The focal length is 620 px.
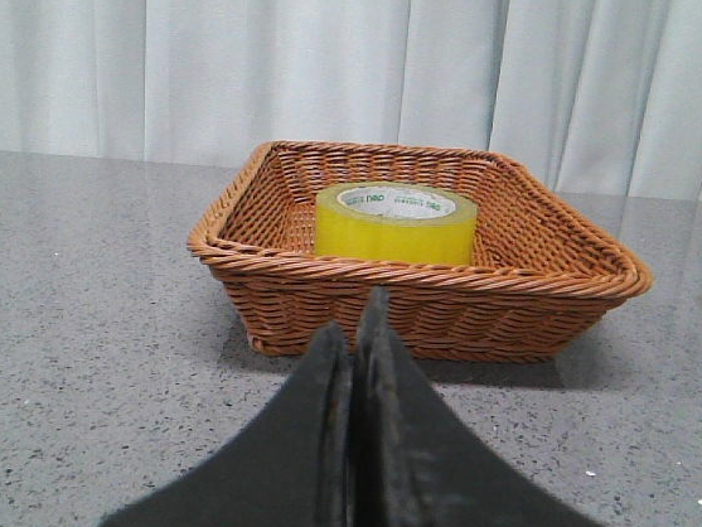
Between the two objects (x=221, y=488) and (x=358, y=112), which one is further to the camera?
(x=358, y=112)

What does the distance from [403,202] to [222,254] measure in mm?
195

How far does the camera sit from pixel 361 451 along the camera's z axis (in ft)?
0.319

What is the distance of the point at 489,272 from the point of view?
30.4cm

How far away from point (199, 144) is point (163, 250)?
31.9cm

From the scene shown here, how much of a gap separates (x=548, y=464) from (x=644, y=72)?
0.646 meters

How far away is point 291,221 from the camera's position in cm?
55.4

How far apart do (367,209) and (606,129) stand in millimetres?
465

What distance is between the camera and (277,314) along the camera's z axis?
0.323m

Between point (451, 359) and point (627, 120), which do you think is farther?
point (627, 120)

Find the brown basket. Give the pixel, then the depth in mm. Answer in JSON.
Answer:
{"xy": [550, 288], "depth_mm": 297}

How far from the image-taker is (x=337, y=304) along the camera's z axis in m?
0.316

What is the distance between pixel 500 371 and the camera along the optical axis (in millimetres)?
346

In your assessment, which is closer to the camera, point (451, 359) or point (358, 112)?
point (451, 359)

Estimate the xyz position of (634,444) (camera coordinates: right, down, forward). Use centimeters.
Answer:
(13.2, 8.4, 29.2)

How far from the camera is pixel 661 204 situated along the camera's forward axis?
0.760 meters

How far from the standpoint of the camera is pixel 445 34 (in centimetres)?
72.1

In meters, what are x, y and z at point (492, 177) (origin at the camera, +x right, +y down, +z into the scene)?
(0.135, -0.082, 0.584)
